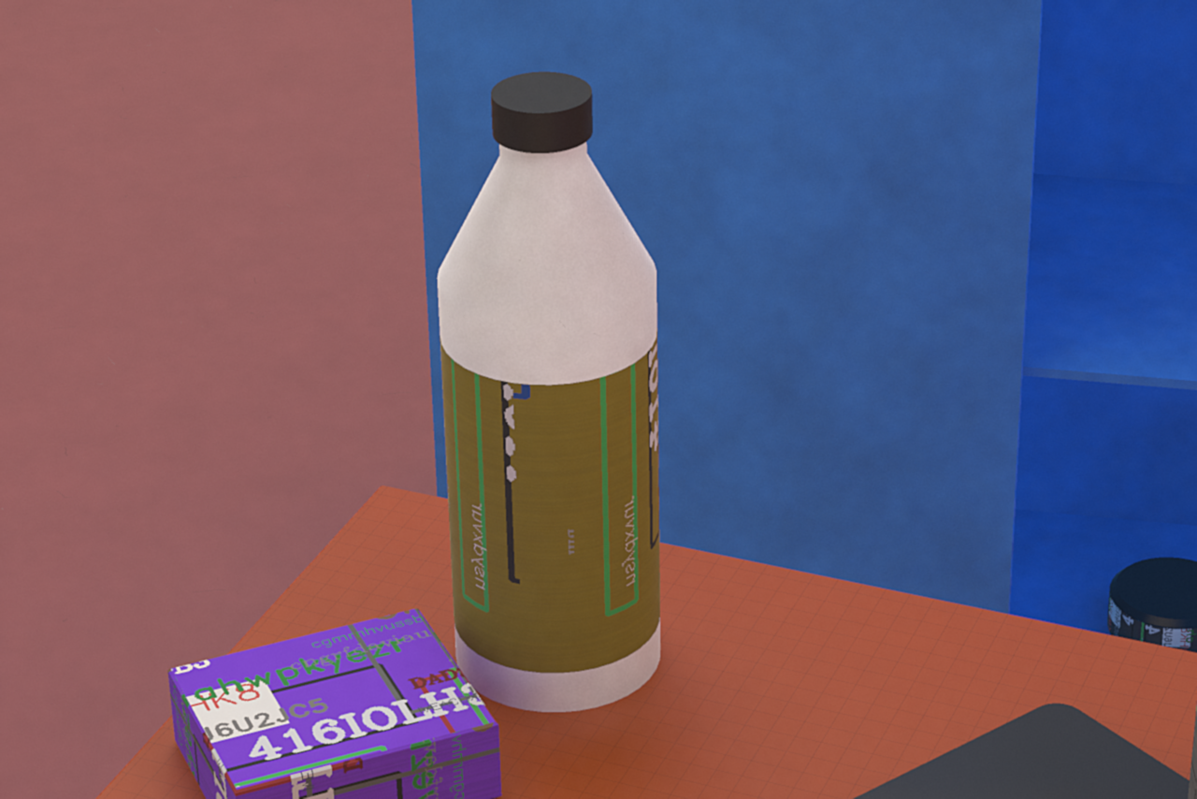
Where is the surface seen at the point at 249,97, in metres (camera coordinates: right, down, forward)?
(-0.327, -0.282, 2.954)

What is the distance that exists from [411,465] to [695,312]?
0.491m

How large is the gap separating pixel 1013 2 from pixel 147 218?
113.9 cm

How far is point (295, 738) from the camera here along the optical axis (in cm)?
94.7

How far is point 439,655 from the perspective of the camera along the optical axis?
98.4 cm

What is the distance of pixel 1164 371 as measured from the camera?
1906mm

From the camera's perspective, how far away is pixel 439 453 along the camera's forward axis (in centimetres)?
201.5

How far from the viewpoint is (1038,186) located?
6.993ft

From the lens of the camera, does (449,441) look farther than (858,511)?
No

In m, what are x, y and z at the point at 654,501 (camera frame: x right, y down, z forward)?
(0.017, 0.032, 0.992)

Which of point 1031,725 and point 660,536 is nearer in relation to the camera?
point 1031,725

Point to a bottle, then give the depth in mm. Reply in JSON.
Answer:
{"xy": [551, 417], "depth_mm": 951}

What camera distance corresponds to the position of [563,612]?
986mm

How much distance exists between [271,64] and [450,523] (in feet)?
6.791

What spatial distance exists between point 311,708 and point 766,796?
14.1cm

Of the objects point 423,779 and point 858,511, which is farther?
point 858,511

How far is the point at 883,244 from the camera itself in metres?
1.877

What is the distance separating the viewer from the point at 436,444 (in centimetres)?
201.2
